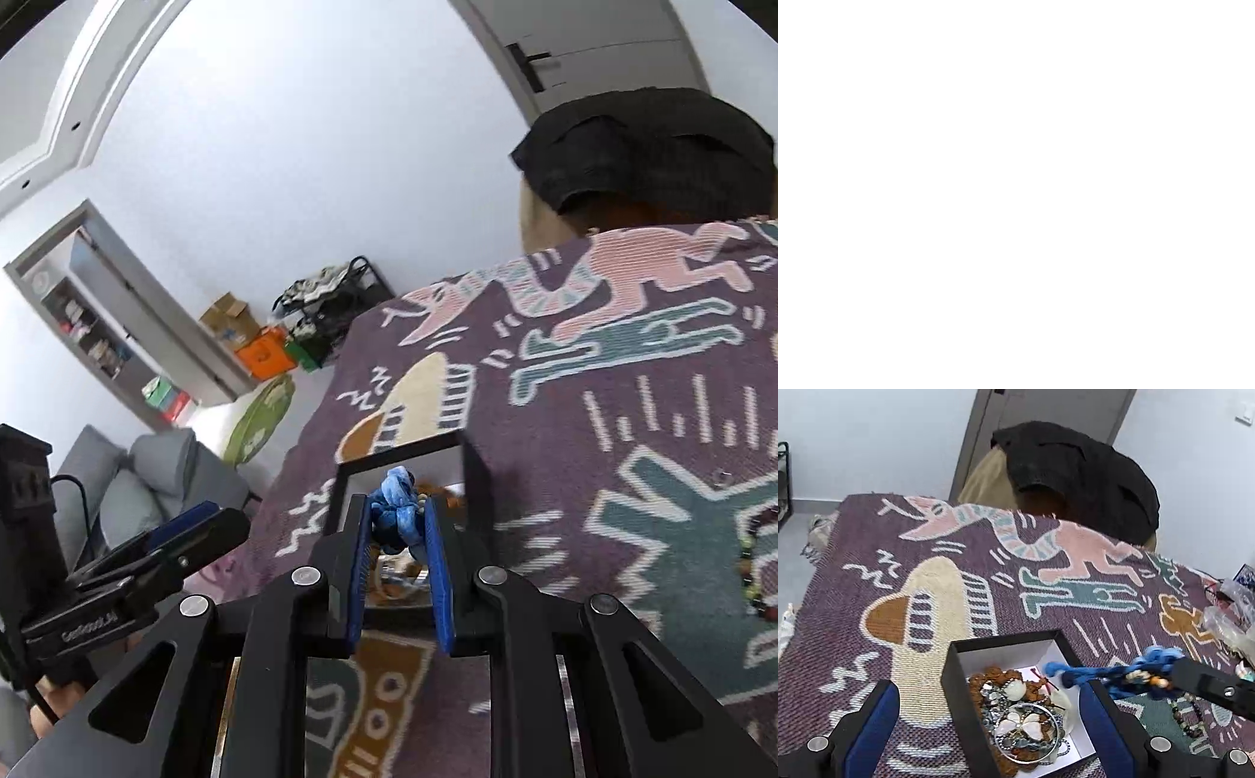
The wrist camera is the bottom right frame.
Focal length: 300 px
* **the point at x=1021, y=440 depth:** 644 mm
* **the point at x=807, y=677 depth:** 187 mm
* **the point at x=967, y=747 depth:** 193 mm
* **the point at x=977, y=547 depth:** 427 mm
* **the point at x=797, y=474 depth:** 1312 mm
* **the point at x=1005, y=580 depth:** 386 mm
